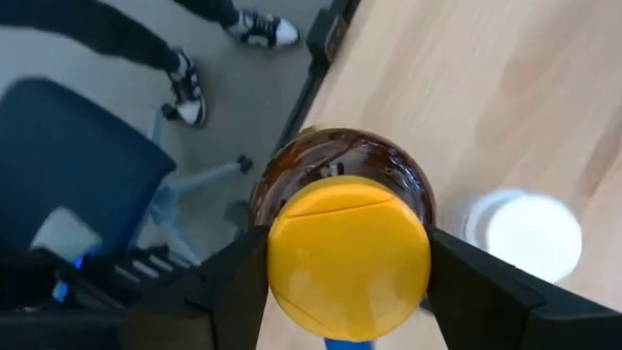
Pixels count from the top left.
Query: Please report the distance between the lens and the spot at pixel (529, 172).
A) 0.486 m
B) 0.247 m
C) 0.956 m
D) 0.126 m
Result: B)
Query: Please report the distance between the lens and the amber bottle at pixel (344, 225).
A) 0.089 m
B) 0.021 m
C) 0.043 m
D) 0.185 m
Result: A)
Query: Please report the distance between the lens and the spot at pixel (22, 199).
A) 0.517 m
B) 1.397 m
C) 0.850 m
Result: C)
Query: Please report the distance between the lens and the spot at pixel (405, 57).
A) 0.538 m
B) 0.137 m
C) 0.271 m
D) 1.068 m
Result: C)
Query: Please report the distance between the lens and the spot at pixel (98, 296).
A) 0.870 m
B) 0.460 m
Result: B)
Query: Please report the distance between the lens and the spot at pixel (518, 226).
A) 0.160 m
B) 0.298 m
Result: A)
